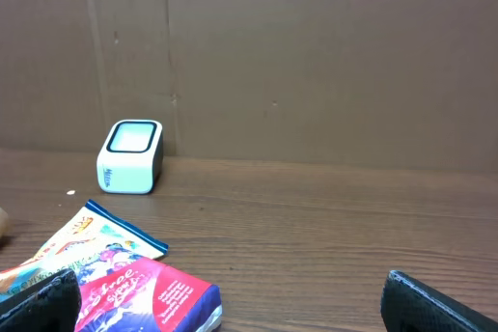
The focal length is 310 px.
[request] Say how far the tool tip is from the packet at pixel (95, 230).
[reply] 0.303 m
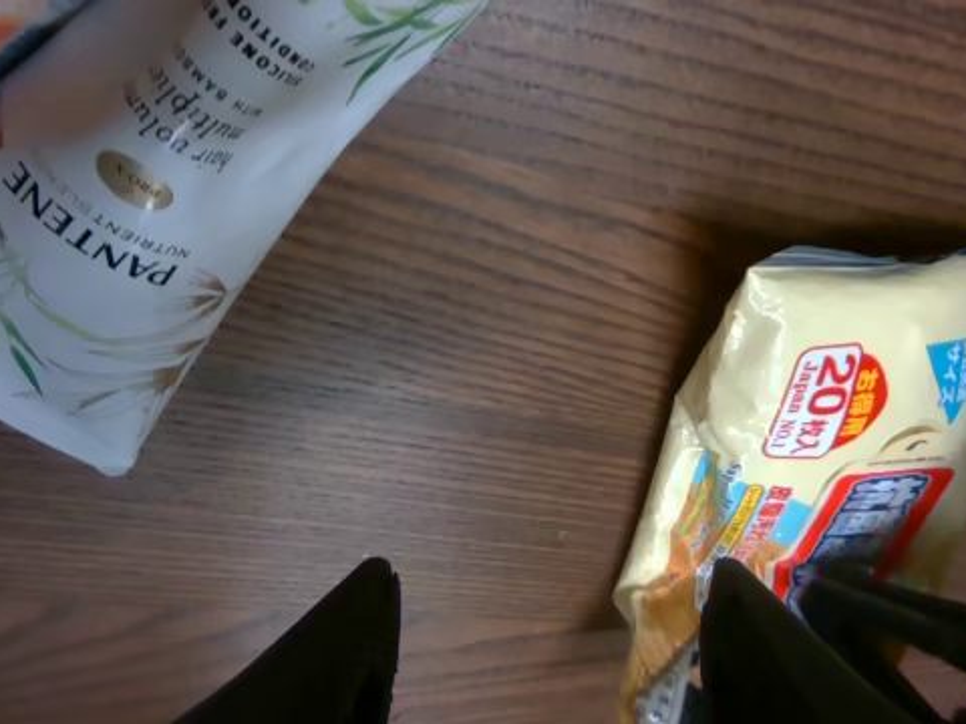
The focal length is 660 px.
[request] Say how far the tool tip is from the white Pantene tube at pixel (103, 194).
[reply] 0.102 m
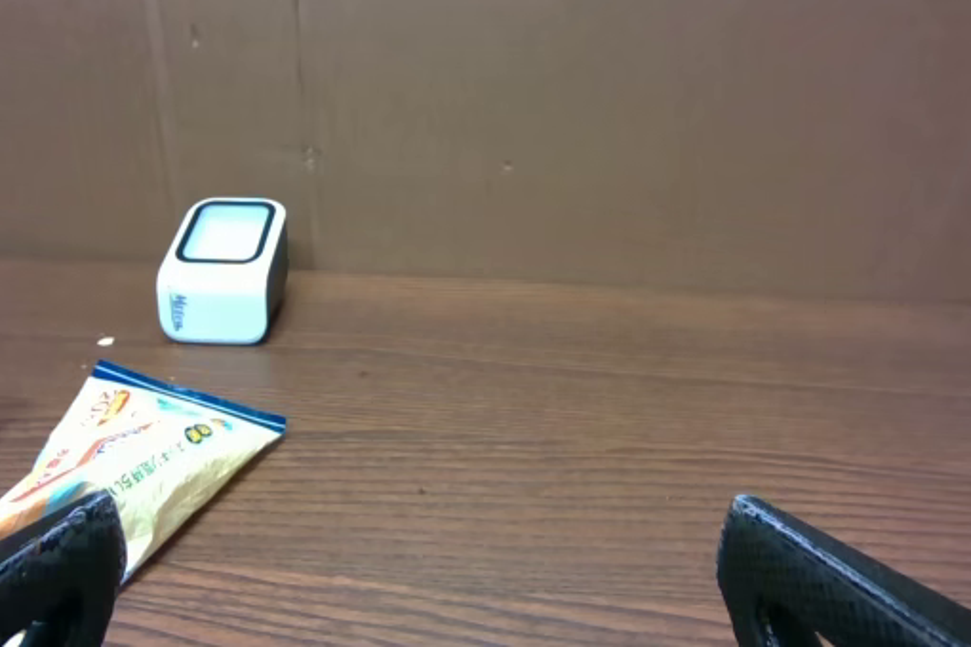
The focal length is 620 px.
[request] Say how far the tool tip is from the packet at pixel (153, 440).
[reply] 0.268 m
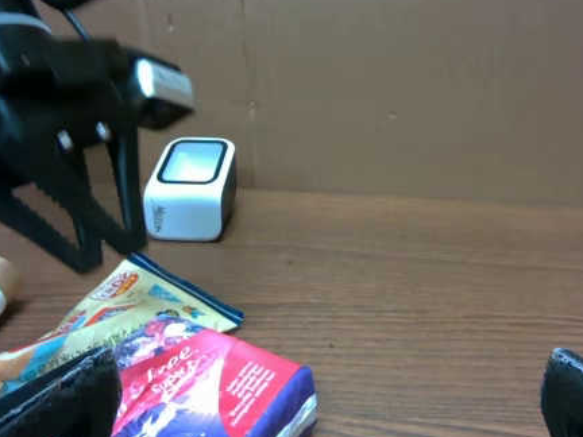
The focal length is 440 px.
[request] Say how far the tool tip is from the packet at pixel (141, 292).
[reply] 0.303 m
